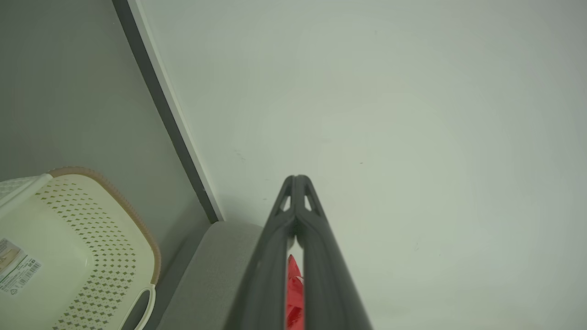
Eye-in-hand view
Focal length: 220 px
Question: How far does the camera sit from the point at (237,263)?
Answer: 63.7 centimeters.

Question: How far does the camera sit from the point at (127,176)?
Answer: 54.7 centimeters.

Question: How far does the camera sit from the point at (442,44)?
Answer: 49.0 centimeters.

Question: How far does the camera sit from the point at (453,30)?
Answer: 47.4 centimeters.

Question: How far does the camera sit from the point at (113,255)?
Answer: 42.7 centimeters.

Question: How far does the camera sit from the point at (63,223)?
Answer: 36.9 centimeters.

